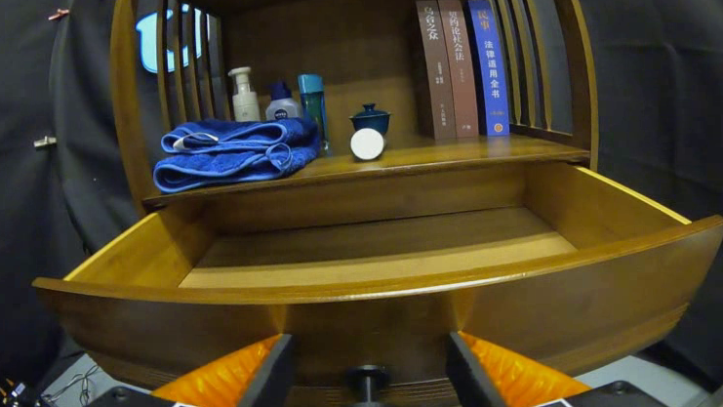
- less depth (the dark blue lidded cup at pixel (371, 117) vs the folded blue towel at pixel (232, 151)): The folded blue towel
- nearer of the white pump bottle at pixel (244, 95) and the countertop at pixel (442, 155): The countertop
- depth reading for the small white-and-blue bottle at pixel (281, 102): 20.4 in
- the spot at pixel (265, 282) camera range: 13.5 in
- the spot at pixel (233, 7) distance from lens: 20.0 in
